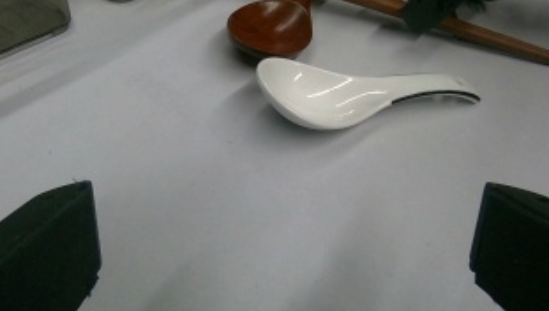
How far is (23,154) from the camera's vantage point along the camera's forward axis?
138 millimetres

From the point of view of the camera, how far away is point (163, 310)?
11.6 cm

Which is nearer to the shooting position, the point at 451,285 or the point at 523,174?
the point at 451,285

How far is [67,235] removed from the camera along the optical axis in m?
0.07

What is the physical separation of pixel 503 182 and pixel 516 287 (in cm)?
12.6

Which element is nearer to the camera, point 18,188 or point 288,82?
point 18,188

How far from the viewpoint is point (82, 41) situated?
0.603 ft

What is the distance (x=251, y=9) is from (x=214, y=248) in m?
0.13

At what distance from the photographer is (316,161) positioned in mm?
169

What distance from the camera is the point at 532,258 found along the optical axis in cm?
7.4

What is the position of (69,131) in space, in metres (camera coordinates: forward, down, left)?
(0.149, -0.010, 0.083)

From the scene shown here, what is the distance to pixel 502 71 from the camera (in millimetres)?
250

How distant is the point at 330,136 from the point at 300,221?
0.163ft

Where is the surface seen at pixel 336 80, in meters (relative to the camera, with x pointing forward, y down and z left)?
(0.189, -0.036, -0.029)

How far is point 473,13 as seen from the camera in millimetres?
295

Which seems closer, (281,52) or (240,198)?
(240,198)

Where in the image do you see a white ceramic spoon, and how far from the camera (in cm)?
(334,96), 17.9 cm

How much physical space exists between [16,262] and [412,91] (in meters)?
0.18
